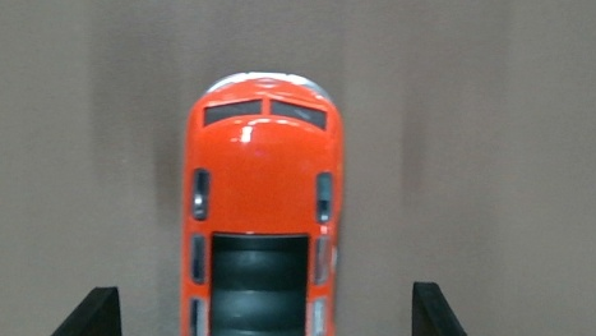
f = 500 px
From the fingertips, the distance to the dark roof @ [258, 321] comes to 1.3 inches.
